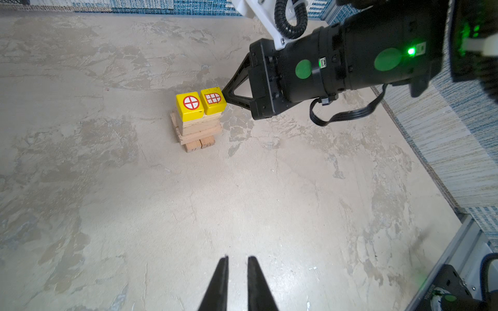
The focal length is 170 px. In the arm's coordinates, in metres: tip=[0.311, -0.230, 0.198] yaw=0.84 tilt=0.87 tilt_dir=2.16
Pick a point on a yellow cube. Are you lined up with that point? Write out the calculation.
Yellow cube: pixel (213, 100)
Where the gripper would land if lowered vertically: (201, 232)
Offset right in the picture ≈ -0.004 m
Offset up in the picture ≈ 0.160 m
Picture right, in the arm's axes = (cos(yaw), sin(yaw)) = (cos(0.84), sin(0.84)) = (0.667, 0.745)
Picture up, in the arm's axes = (-sin(yaw), cos(yaw)) = (-0.745, 0.667)
Move = offset right × picture right + offset up × picture up = -0.004 × (0.667, 0.745) + 0.160 × (-0.745, 0.667) = (-0.122, 0.104) m
Goal = tip + move = (0.311, -0.230) + (-0.122, 0.104) = (0.189, -0.126) m
Distance to move = √((-0.122)² + 0.104²) = 0.160 m
Lined up (within 0.02 m)? 0.160 ≥ 0.02, so no
